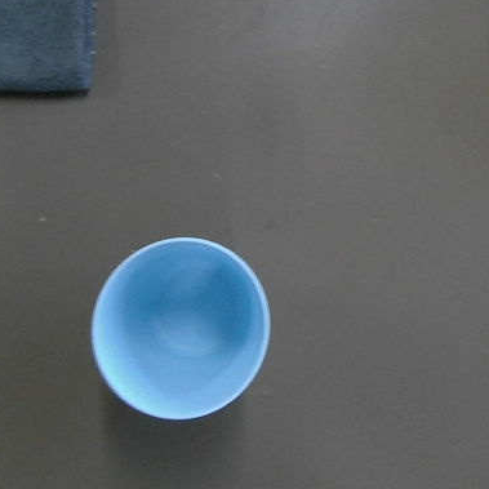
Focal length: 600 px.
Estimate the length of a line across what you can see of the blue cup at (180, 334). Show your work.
True size: about 7.7 cm
Opposite edges: (180, 238), (180, 418)
Apparent size = 418 - 238 = 180 px
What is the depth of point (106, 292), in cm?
25.9
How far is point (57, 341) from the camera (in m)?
0.34
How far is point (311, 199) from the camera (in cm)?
35.2
